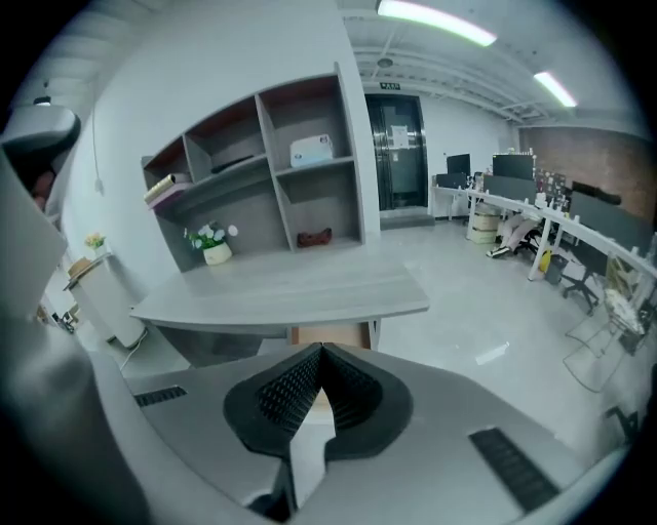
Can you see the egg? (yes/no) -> no
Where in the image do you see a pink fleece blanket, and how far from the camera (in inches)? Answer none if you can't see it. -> none
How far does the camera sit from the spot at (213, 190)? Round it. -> 15 inches
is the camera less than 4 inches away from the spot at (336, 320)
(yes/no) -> no
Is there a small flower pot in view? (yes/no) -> yes
